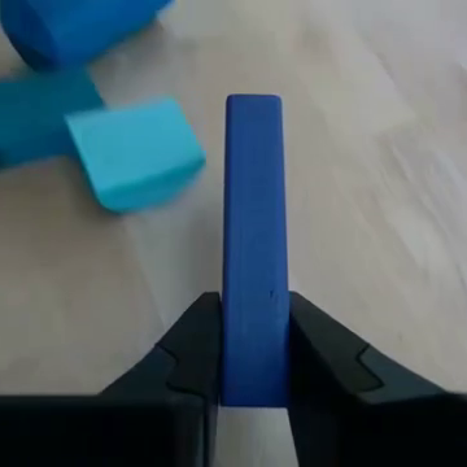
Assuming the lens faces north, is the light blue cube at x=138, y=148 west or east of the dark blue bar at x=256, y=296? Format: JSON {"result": "west"}
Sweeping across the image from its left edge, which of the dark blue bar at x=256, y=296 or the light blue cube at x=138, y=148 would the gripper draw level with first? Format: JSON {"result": "the light blue cube"}
